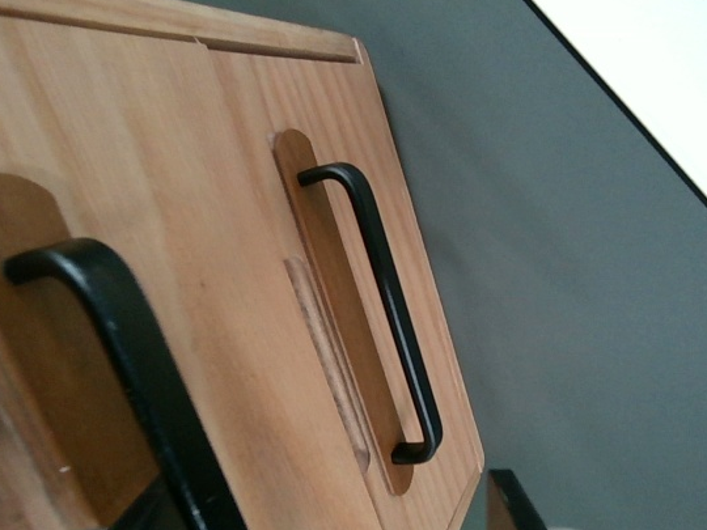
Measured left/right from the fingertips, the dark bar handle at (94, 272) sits 0.05 m left.
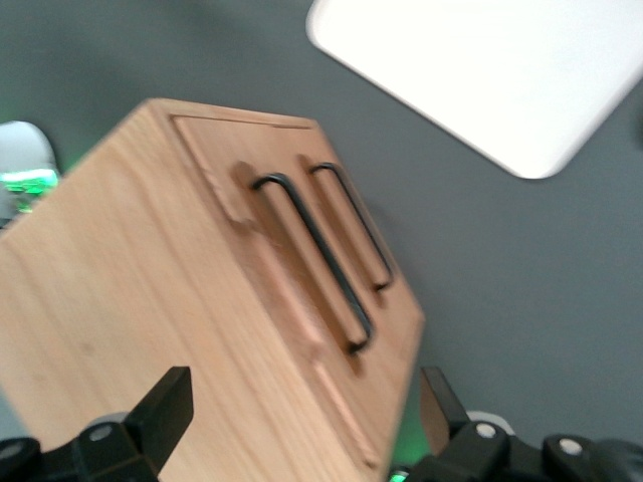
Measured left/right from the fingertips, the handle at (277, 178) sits 0.03 m left.
